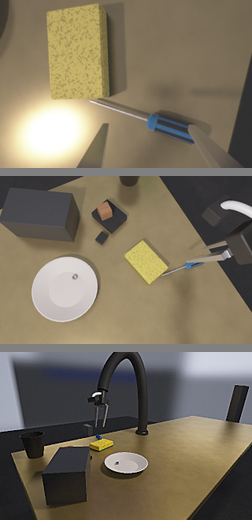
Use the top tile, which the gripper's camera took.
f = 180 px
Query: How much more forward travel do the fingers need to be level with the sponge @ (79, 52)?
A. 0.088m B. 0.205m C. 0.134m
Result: A
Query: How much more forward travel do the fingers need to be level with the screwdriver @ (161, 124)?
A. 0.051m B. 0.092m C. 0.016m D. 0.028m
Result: A
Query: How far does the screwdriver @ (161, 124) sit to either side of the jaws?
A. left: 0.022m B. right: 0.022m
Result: B
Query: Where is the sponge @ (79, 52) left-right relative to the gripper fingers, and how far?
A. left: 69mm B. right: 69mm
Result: A
